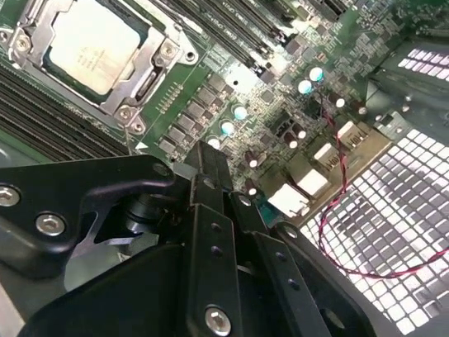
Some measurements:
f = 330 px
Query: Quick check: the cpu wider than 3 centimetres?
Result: yes
